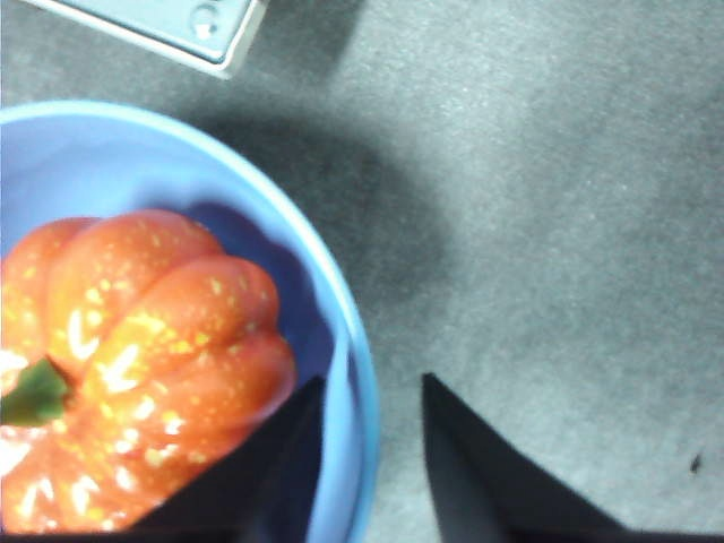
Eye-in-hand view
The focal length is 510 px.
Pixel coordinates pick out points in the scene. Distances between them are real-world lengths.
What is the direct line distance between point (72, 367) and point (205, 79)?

0.097 metres

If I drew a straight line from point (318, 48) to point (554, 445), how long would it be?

0.136 metres

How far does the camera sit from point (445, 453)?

0.097 metres

